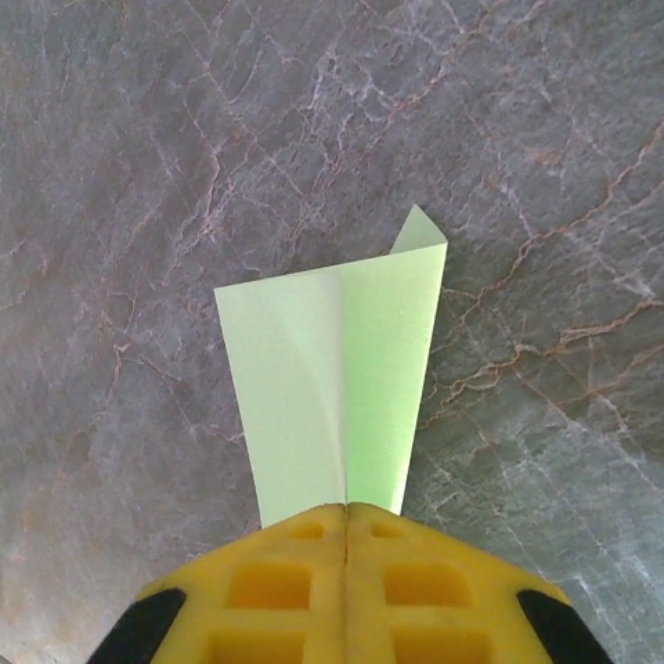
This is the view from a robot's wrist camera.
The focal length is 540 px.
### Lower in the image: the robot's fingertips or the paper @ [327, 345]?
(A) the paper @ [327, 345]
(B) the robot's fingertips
B

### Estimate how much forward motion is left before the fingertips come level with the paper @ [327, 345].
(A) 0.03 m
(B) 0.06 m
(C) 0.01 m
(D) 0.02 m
B

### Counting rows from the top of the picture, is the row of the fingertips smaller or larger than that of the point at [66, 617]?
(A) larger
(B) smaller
B

